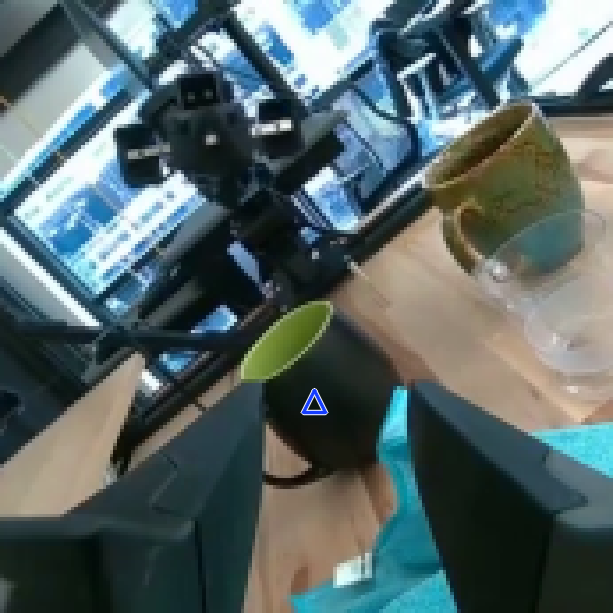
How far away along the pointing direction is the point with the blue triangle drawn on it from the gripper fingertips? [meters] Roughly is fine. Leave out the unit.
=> 0.23
